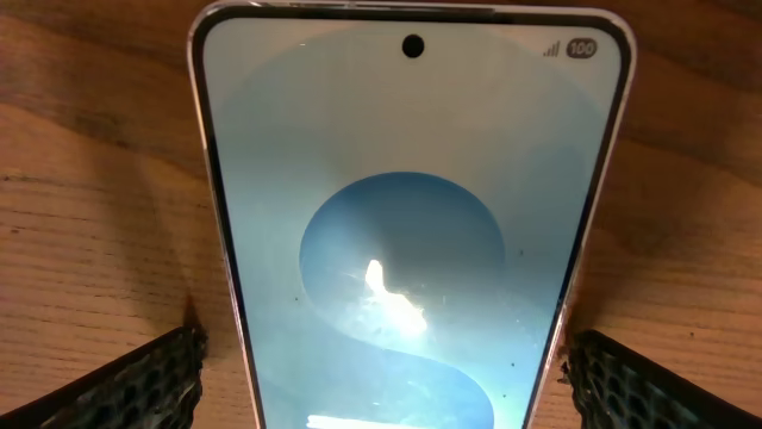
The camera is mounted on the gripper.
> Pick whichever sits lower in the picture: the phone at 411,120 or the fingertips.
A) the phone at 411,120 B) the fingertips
B
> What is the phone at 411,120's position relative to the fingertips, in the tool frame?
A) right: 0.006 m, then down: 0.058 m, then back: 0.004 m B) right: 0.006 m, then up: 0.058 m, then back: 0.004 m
B
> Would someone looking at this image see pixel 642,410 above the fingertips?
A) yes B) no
B
